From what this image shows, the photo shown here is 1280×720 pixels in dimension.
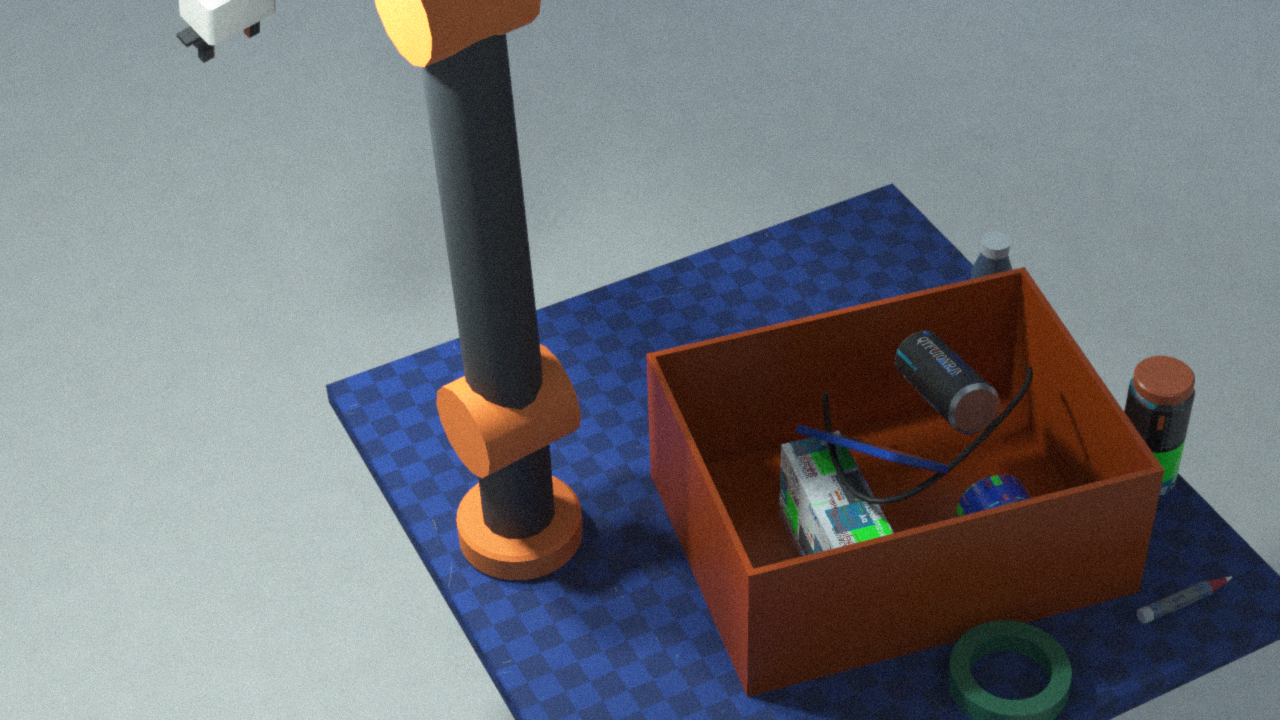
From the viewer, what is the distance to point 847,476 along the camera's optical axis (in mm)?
1997

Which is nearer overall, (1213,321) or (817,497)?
(817,497)

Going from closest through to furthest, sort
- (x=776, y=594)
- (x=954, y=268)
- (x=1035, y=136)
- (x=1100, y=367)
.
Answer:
(x=776, y=594)
(x=954, y=268)
(x=1100, y=367)
(x=1035, y=136)

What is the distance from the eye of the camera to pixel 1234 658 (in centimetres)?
198.5

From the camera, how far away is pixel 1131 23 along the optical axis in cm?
427.7

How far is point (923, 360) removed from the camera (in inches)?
79.68

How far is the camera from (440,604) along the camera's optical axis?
3196 mm

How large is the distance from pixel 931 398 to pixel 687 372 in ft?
0.789

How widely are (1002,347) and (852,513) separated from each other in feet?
1.039

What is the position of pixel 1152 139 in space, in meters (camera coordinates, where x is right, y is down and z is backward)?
(0.979, -0.421, -3.993)

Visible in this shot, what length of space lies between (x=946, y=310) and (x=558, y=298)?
1659mm

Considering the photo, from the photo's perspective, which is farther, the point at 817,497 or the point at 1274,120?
the point at 1274,120

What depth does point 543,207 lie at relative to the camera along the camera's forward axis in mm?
3892

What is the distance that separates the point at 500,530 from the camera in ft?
6.690

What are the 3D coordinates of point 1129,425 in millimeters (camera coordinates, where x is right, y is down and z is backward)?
(455, 61, -1944)

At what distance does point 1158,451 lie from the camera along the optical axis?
2056 mm

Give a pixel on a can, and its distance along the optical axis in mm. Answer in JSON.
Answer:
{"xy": [947, 382], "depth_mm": 1977}

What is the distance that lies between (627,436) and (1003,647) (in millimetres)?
461
